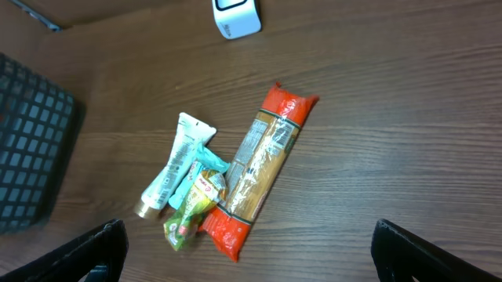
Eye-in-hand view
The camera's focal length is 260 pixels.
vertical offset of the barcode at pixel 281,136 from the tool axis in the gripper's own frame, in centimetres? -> Down 10.0 centimetres
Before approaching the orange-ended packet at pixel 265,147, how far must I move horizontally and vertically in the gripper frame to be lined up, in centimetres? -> Right 2.6 centimetres, down 11.7 centimetres
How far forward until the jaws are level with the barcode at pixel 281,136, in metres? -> 0.317 metres
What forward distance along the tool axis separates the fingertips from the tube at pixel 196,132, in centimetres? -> 37.8 centimetres
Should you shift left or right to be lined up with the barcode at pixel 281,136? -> Right
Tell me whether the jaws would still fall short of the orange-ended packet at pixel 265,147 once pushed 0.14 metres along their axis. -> Yes
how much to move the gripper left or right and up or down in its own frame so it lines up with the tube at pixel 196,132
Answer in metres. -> Left 0.103 metres, down 0.119 metres
